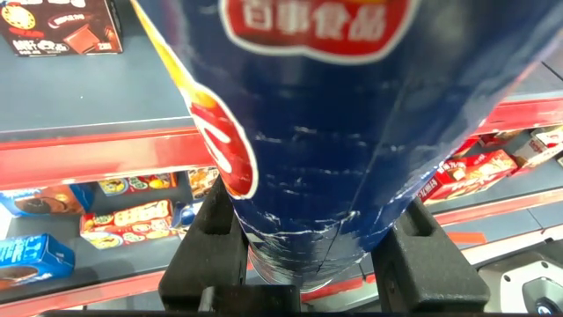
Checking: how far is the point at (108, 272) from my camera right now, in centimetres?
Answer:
45.9 cm
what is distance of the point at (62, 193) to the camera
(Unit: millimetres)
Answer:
441 mm
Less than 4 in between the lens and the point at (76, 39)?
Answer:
no
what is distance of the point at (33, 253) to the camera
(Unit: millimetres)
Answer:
391 mm
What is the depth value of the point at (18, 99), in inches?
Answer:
8.5 in
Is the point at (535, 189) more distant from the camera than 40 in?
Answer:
no
